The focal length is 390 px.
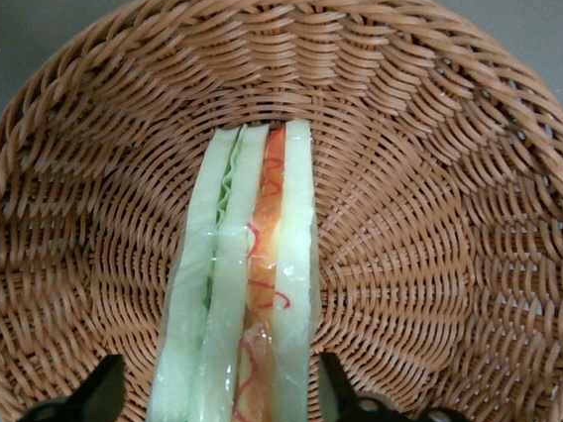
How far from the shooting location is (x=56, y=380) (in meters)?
0.203

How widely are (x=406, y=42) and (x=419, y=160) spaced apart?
0.064m

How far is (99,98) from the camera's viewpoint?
171mm

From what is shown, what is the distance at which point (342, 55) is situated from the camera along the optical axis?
171 mm

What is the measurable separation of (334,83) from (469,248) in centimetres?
11.3

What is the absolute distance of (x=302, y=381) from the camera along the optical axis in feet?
0.393

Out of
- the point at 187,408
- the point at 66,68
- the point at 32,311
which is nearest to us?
the point at 187,408

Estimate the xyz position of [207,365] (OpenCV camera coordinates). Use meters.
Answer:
(-0.023, 0.048, 0.119)

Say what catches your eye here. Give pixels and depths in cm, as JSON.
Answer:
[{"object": "basket weave", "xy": [430, 233], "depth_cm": 20.2}, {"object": "sandwich", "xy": [241, 302], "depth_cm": 12.7}]

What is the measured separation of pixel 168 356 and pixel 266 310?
35 millimetres

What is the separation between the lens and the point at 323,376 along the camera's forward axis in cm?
13.8

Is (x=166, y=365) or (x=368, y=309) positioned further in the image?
(x=368, y=309)

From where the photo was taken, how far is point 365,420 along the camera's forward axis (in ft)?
0.335

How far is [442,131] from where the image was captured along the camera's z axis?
0.183m

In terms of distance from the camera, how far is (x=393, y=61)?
0.547 feet

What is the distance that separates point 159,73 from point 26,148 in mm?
67

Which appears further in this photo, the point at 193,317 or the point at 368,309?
the point at 368,309

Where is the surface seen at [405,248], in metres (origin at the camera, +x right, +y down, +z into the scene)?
(0.065, 0.020, 0.203)
